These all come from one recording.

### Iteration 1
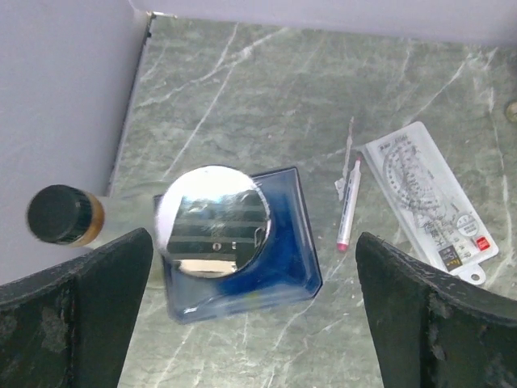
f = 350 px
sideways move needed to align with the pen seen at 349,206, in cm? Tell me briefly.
Probably 9.8 cm right.
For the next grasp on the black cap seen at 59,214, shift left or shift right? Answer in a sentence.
It's left for the black cap seen at 59,214.

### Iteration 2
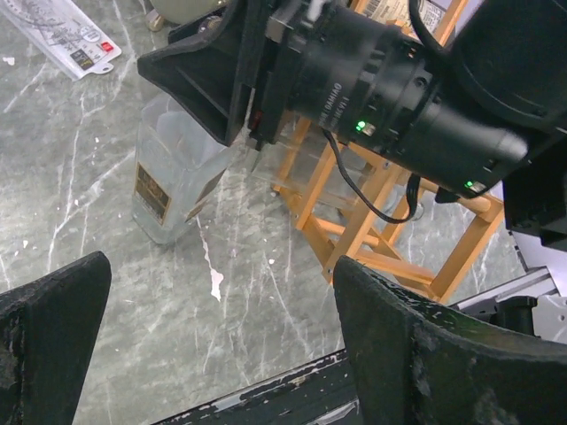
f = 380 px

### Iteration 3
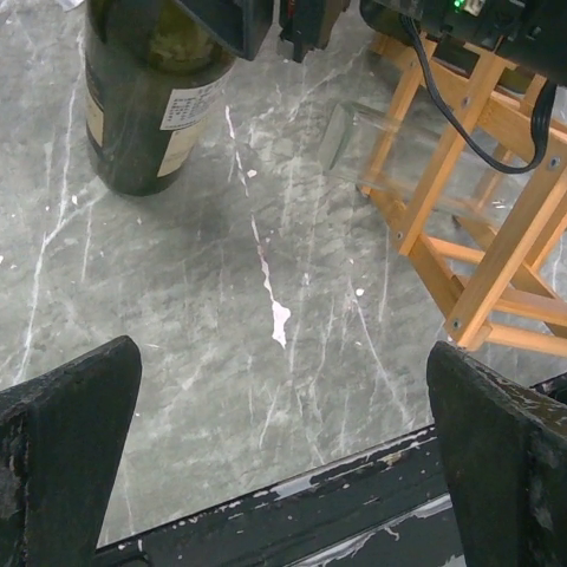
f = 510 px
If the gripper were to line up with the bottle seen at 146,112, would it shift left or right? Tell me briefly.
Left.
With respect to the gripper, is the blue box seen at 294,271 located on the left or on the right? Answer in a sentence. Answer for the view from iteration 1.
I'd say right.

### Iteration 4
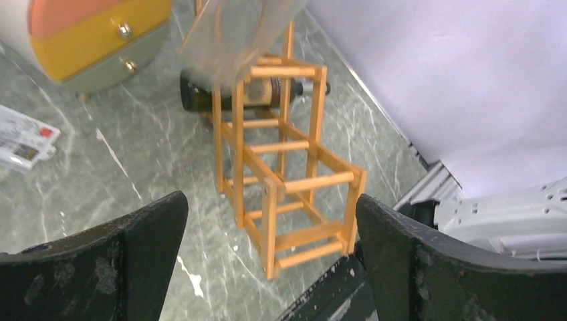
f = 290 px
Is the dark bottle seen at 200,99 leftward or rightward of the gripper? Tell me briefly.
Left, as far as I can tell.

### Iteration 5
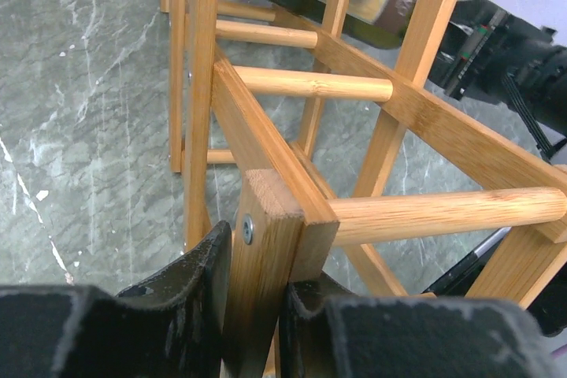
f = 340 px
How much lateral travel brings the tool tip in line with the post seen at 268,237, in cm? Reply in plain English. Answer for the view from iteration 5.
0.7 cm right to line up with the post seen at 268,237.
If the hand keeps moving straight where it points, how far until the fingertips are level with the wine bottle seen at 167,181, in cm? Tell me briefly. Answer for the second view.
Estimated 14.1 cm.
